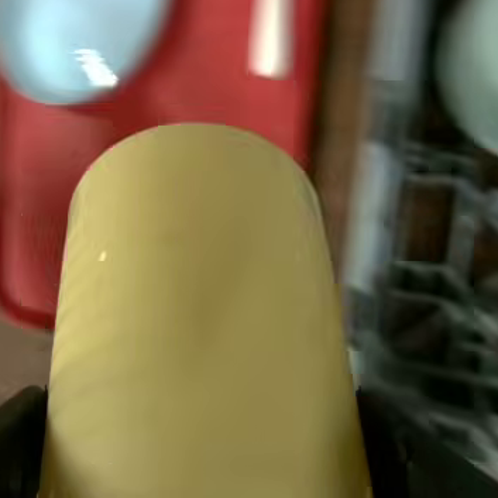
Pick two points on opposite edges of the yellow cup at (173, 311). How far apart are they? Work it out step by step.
Physical size ≈ 5.8 cm
Endpoints: (57, 311), (340, 311)
Apparent size = 340 − 57 = 283 px
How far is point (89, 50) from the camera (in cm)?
39.2
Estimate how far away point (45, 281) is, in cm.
42.9
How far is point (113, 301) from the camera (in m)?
0.083
